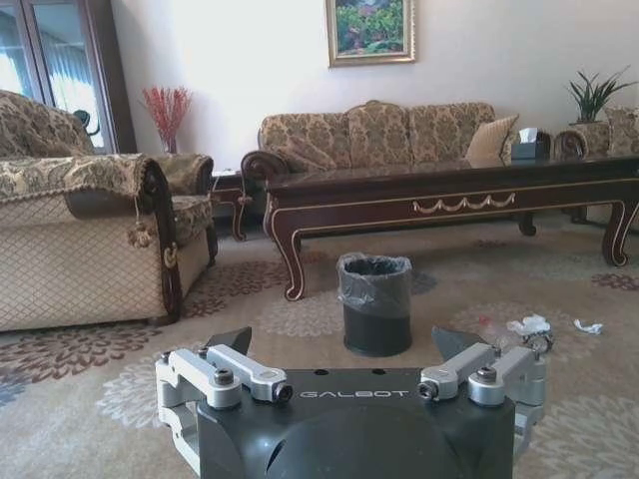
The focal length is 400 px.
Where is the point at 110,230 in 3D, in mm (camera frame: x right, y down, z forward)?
(-765, -53, 1416)

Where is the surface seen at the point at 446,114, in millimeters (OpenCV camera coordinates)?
(1079, -1126, 3380)

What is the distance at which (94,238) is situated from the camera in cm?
142.1

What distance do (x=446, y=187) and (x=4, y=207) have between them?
1608 mm

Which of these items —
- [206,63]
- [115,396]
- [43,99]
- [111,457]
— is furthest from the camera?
[206,63]

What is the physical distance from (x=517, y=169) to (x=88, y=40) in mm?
3138

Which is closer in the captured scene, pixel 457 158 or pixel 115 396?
pixel 115 396

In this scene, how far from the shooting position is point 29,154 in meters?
1.599

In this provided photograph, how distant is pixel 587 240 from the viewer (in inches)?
90.31

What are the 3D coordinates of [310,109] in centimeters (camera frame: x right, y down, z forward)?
(-10.5, -123.7, 358.5)

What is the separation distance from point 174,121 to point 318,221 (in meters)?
2.360

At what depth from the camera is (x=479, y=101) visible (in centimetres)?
367.6

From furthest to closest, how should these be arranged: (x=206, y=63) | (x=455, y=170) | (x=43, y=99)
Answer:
1. (x=206, y=63)
2. (x=43, y=99)
3. (x=455, y=170)

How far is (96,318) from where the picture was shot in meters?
1.497

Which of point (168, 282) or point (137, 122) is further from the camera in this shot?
point (137, 122)

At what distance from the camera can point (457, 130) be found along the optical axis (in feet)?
11.057

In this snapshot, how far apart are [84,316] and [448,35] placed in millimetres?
3615

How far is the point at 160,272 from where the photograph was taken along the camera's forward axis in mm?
1494

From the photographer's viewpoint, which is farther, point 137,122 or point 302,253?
point 137,122

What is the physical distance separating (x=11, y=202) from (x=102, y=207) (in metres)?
0.267

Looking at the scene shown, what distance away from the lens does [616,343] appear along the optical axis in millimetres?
1173

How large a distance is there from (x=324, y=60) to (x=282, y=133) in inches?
32.22

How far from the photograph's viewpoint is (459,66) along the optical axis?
359.4 centimetres
